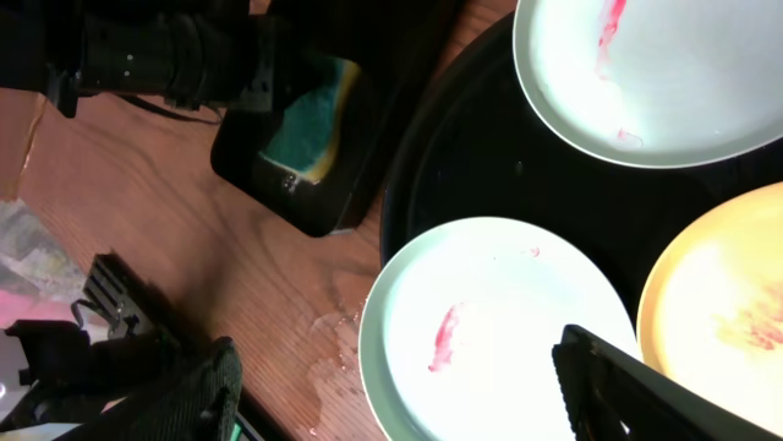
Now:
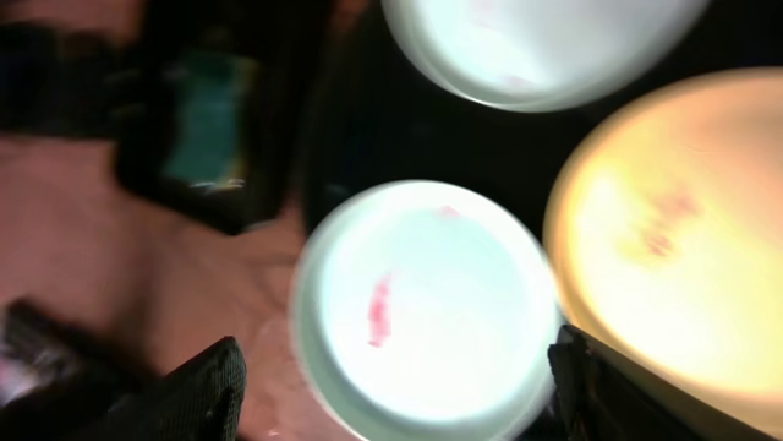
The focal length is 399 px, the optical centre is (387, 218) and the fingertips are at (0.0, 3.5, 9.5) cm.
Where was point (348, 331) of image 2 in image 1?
[408, 350]
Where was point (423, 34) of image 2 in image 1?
[535, 75]
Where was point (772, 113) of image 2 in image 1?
out of view
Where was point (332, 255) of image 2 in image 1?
[405, 273]
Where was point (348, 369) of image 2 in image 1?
[401, 387]
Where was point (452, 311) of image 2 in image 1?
[519, 353]
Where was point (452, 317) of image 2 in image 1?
[518, 359]
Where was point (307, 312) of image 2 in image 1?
[372, 326]
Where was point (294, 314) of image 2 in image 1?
[361, 324]
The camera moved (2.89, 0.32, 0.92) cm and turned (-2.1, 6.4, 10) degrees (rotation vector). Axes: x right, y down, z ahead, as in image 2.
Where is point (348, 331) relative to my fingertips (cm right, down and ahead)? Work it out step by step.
Match in image 1: (408, 350)
Lens distortion: small
With the camera's turn undone = (408, 350) rotated by (2.1, -6.4, -10) degrees = (385, 332)
Shift in x = 385 - 348 = 37 px
Pixels from centre = 385 - 387 = -2 px
Depth = (focal length × move right - pixels from centre × move ahead) / shift = (399 × 2.89 - (-2) × 0.92) / 37 = (1153.11 - (-1.84)) / 37 = 1154.95 / 37 = 31.2 cm
Right of the camera = (x - centre x) × depth / focal length = (348 - 387) × 31.2 / 399 = -3.0 cm
Down from the camera = (y - centre y) × depth / focal length = (331 - 218) × 31.2 / 399 = 8.8 cm
From the fingertips = (right, down, depth) - fingertips = (-3.0, 8.8, 31.2) - (0.0, 3.5, 9.5) = (-3.0, 5.3, 21.7) cm
Between the fingers? no
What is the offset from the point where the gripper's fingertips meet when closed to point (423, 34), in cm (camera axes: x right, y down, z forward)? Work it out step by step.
Match in image 1: (535, 75)
Lens distortion: small
With the camera's turn undone = (535, 75) rotated by (2.1, -6.4, -10) degrees = (461, 44)
Shift in x = 461 - 423 = 38 px
Pixels from centre = 461 - 387 = 74 px
Depth = (focal length × move right - pixels from centre × move ahead) / shift = (399 × 2.89 - 74 × 0.92) / 38 = (1153.11 - 68.08) / 38 = 1085.03 / 38 = 28.6 cm
Right of the camera = (x - centre x) × depth / focal length = (423 - 387) × 28.6 / 399 = 2.6 cm
Down from the camera = (y - centre y) × depth / focal length = (34 - 218) × 28.6 / 399 = -13.2 cm
From the fingertips = (right, down, depth) - fingertips = (2.6, -13.2, 28.6) - (0.0, 3.5, 9.5) = (2.6, -16.7, 19.1) cm
Between the fingers? no
